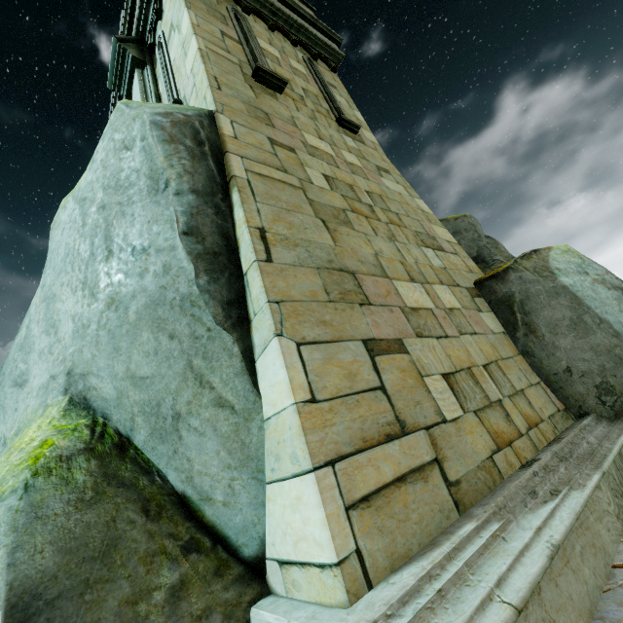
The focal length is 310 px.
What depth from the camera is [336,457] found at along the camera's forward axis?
1.53m

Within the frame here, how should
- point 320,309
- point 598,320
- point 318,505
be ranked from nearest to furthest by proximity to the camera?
1. point 318,505
2. point 320,309
3. point 598,320

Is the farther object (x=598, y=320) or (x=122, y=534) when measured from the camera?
(x=598, y=320)

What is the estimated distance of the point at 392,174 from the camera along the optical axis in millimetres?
5340

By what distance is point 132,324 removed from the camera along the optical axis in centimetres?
207

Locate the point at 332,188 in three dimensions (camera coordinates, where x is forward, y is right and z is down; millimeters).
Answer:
(3535, 238, -1397)

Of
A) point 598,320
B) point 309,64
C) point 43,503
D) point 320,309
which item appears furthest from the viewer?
point 309,64

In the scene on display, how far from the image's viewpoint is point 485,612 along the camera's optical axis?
1.15m

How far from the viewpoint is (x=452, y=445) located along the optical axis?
80.0 inches

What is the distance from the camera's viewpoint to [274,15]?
20.0 ft

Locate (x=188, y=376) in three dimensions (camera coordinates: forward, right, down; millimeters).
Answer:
(1924, -761, 400)

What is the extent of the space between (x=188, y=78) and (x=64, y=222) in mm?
2660

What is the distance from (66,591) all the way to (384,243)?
3.37m

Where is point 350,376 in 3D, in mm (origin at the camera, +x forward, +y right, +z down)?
(1910, 242, 397)

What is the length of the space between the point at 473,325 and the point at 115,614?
3.48 metres

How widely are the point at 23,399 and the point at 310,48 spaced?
7758 millimetres

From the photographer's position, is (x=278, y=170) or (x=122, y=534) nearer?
(x=122, y=534)

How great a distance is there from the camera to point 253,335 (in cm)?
199

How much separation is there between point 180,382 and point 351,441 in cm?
109

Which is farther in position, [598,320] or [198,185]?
[598,320]

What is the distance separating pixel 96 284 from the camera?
229cm

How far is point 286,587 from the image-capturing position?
1481 millimetres

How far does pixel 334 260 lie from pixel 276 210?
2.08 ft
